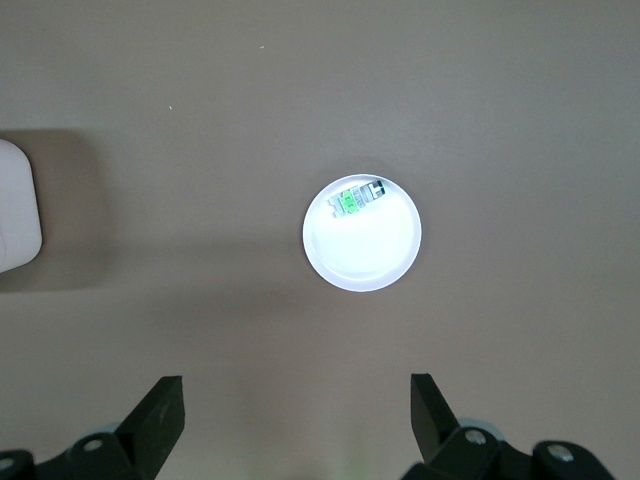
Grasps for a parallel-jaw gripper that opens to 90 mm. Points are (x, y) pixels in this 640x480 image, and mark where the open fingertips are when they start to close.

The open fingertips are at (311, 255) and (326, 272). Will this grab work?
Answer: No

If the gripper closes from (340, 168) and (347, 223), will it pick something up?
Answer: Yes

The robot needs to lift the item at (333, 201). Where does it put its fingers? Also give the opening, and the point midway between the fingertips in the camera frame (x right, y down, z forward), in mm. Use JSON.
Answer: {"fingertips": [[309, 270], [328, 257]], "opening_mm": 37, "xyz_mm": [-6, 36, 623]}

